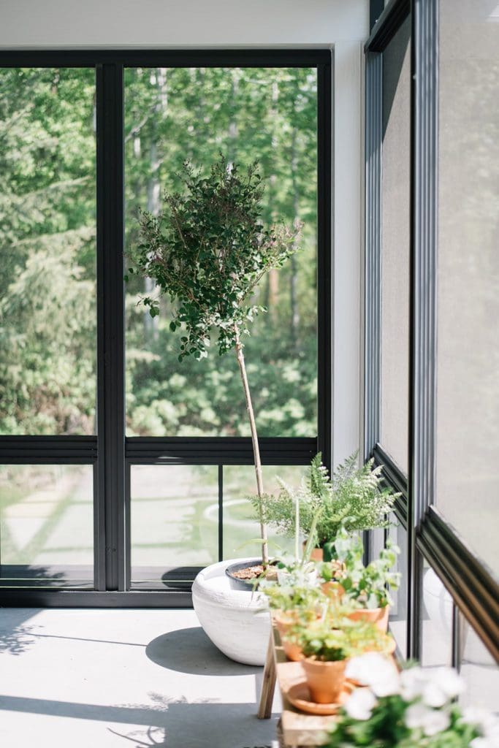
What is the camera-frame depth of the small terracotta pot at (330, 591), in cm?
253.1
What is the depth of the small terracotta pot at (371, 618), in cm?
234.6
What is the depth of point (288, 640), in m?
2.344
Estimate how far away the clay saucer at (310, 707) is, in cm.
210.5
